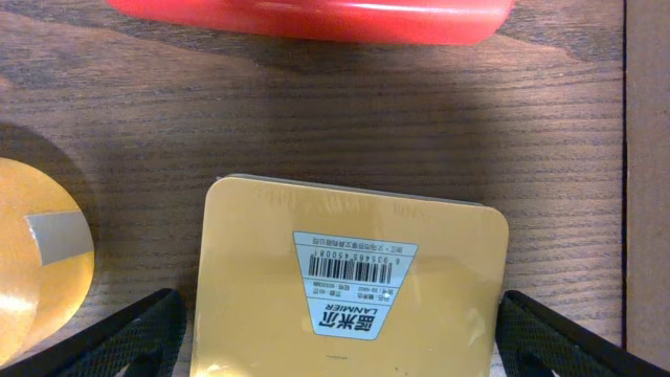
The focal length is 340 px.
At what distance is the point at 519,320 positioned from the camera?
84 mm

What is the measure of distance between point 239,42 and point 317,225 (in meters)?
0.057

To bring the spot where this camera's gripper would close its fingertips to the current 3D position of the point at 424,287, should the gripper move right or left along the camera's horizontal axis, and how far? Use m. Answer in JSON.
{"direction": "right", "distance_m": 0.024}

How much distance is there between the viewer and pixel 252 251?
86 millimetres

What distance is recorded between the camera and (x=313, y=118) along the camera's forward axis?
9.8 cm

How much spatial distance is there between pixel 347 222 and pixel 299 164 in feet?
0.078

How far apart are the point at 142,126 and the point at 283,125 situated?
0.129 ft

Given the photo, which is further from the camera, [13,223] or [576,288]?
[576,288]

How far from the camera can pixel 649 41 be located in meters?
0.097

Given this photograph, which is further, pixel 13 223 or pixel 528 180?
pixel 528 180

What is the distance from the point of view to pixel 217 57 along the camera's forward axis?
96 mm

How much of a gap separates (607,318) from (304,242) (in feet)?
0.332

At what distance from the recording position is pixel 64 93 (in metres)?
0.093

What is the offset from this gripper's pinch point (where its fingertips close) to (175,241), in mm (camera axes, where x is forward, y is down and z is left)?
(2, -19, 46)

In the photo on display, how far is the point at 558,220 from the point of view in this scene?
0.344 feet

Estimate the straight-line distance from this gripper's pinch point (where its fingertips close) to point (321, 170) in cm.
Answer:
3.9

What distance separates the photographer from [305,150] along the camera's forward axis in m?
0.099

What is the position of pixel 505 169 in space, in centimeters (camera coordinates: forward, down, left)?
(10.3, -0.6, -5.1)

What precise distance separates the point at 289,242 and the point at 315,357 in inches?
1.22

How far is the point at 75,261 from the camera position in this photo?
0.088 m

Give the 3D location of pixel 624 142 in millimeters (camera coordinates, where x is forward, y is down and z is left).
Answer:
(106, -14, -90)

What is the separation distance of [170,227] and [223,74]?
4.6 cm

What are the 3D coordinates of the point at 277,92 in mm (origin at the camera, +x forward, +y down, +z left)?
(97, -27, 17)
